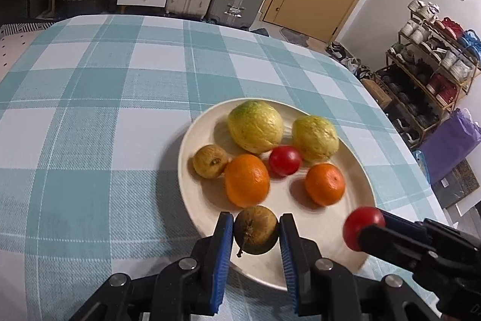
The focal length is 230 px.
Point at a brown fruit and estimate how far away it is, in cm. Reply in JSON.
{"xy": [256, 235], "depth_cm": 11.5}
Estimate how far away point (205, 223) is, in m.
0.18
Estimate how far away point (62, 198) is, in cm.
14.6
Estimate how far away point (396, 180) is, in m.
0.36
